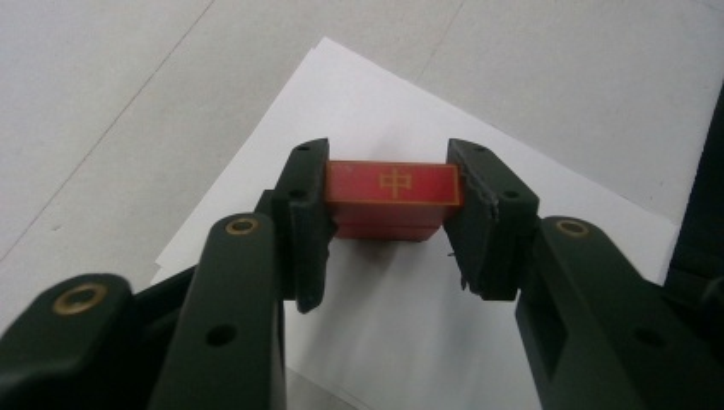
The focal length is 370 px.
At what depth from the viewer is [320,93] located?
14.2 cm

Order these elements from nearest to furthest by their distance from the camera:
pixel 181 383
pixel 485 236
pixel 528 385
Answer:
pixel 181 383, pixel 485 236, pixel 528 385

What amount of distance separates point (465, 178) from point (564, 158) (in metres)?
0.073

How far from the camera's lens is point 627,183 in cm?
13.5

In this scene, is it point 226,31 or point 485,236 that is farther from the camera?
point 226,31

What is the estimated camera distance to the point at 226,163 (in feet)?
0.441

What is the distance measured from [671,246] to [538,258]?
3.65 inches

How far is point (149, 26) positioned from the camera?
0.492ft

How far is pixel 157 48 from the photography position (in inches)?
5.80

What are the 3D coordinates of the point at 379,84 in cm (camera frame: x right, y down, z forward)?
(0.7, -4.7, 14.4)

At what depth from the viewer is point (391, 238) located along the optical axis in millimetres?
125

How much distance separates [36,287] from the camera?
0.122m

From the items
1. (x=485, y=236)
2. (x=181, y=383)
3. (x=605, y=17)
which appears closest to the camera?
(x=181, y=383)

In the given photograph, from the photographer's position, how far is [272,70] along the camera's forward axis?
145mm

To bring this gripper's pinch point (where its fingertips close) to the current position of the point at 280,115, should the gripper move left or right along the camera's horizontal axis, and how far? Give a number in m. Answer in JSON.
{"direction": "left", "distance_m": 0.035}

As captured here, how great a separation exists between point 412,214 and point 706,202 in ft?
0.392

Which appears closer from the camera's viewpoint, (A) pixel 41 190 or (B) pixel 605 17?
(A) pixel 41 190

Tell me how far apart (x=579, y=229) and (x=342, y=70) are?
105 millimetres

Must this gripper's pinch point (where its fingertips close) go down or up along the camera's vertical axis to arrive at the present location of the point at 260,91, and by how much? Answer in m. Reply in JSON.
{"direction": "up", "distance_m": 0.039}

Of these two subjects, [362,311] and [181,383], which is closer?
[181,383]

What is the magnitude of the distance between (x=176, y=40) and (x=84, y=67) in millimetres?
37

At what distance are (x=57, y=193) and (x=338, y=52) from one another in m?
0.116

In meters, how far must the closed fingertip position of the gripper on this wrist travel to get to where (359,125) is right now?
0.041

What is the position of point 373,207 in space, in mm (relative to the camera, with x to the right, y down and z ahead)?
(2, 1, 85)

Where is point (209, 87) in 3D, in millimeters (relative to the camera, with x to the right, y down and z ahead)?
(-59, -45, 143)

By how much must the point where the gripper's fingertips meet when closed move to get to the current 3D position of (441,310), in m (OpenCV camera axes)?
(0.021, 0.039, 0.013)

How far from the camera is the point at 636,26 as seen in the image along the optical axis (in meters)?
0.154
